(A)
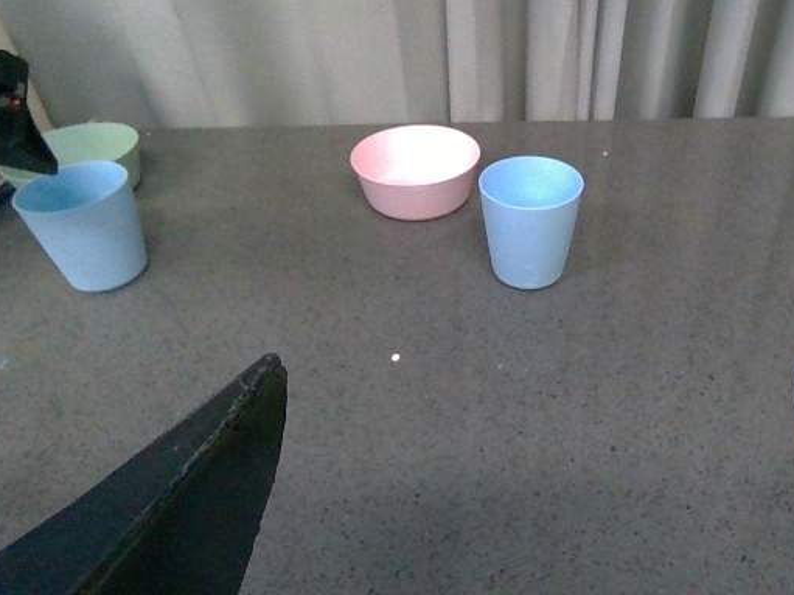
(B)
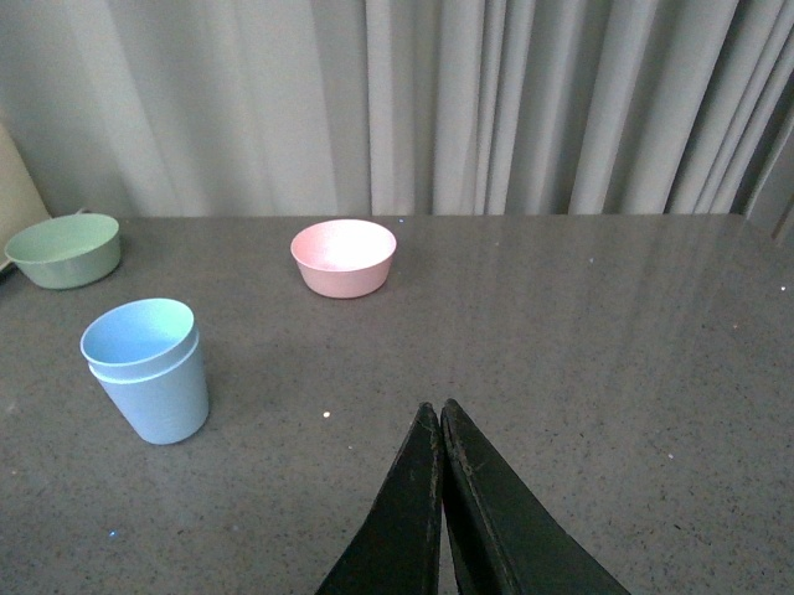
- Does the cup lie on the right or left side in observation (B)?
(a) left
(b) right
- (a) left
